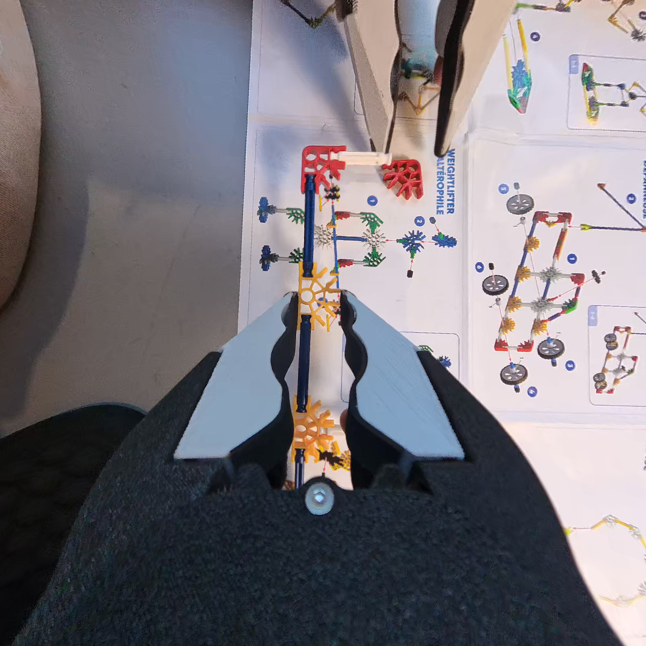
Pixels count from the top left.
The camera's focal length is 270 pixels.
The distance from the camera to the yellow connector seen at (316, 297) is 160 millimeters.
The straight-line distance between the blue rod seen at (308, 223) and the yellow connector seen at (316, 297) is 41 millimeters.
Seen from the camera, of the blue rod seen at (308, 223) and point (552, 629) the further one is the blue rod seen at (308, 223).
Point (616, 585) lies at a distance from point (605, 170) of about 268 millimeters.
